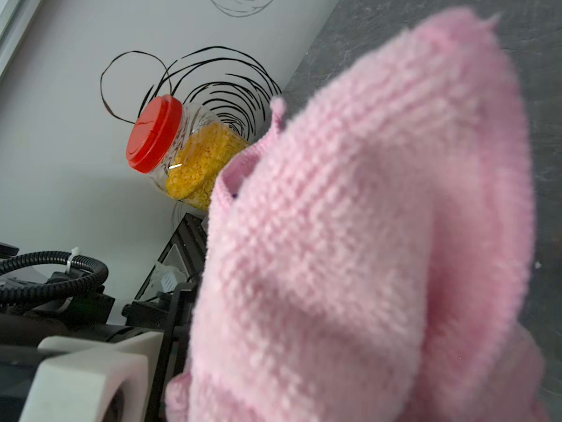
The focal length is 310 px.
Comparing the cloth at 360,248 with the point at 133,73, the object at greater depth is the point at 133,73.
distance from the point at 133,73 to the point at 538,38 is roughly 56.2 cm
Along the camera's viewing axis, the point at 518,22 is 32.6 cm out.
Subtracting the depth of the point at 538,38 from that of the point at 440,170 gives -26.1 cm.
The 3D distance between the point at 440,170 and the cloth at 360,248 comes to 1.6 cm.
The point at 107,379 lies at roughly 8.1 cm from the camera.
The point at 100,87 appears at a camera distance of 51.0 cm.
